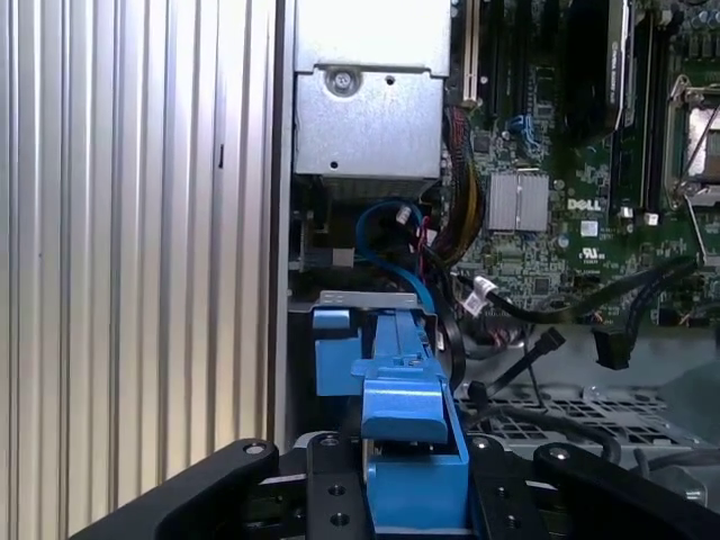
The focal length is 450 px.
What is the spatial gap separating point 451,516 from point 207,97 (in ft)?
1.13

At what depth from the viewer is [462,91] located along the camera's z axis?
320 millimetres

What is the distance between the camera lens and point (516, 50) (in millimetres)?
329

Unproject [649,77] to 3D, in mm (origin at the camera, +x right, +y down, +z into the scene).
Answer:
(212, -145, 322)

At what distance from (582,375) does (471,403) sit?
0.353ft

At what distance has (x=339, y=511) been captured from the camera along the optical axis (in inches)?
3.25

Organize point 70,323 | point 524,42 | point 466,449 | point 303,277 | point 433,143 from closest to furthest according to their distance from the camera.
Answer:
point 466,449
point 433,143
point 303,277
point 524,42
point 70,323

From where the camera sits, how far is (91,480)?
0.35 metres

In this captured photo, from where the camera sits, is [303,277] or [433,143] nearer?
[433,143]

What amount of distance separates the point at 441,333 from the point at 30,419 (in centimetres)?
33.6

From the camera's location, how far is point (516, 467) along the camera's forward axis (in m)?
0.11

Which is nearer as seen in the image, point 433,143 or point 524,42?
point 433,143

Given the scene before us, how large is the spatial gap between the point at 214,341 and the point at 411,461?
0.28 meters

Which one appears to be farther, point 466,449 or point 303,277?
point 303,277

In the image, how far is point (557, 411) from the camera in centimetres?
32.7

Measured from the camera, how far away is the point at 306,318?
0.671 ft

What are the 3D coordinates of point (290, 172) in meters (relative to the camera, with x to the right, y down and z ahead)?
(-0.030, -0.043, 0.188)

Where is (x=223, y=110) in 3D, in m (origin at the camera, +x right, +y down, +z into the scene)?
(-0.108, -0.129, 0.348)

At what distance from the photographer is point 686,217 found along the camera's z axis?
0.34 meters

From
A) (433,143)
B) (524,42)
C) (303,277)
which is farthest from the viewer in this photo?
(524,42)

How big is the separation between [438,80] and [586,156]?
7.99 inches

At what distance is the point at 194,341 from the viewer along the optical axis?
354mm

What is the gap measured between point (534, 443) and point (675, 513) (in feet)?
0.65
